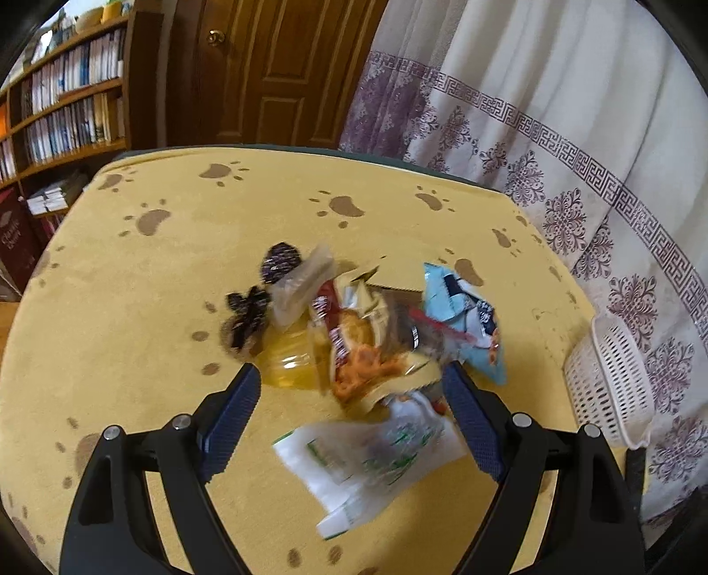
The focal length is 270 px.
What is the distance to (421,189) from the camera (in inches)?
15.64

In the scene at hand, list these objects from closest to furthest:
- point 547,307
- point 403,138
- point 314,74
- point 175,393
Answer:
point 175,393, point 547,307, point 403,138, point 314,74

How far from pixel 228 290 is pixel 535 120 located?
0.662 metres

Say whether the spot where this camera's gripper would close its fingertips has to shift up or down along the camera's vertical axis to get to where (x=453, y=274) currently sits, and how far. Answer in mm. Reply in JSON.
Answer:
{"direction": "up", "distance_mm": 51}

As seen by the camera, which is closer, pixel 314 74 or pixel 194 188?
pixel 194 188

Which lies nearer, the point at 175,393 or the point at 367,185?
the point at 175,393

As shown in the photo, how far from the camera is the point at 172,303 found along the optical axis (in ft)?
0.597

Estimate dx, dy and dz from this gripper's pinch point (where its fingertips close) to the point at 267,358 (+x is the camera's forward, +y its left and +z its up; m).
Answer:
(0.033, 0.053, -0.007)

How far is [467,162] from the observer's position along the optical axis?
61.4 cm

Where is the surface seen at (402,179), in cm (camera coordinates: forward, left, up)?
(40.3, -8.1, 18.0)

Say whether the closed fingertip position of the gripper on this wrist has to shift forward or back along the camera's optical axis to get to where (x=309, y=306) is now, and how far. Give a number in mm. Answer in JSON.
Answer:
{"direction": "forward", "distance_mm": 52}

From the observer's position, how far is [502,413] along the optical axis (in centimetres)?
7.3

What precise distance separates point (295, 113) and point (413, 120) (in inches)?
21.69

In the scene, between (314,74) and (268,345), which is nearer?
(268,345)

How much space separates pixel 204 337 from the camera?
0.175m

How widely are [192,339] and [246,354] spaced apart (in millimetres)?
43

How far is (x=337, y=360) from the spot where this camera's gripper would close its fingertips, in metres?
0.014

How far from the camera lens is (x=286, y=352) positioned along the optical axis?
16.1 cm

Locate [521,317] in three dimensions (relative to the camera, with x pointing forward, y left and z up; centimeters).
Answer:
(28.1, -20.5, -3.1)

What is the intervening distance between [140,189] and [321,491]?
0.370 m

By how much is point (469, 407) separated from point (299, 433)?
0.336ft

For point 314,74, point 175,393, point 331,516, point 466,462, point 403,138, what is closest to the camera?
point 331,516

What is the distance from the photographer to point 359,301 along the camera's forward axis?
152 millimetres

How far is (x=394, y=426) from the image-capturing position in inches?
5.57

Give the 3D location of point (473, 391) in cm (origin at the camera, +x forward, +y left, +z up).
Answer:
(8.6, -4.4, -3.5)

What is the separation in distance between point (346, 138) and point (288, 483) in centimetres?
100.1

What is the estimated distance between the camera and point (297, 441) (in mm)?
139
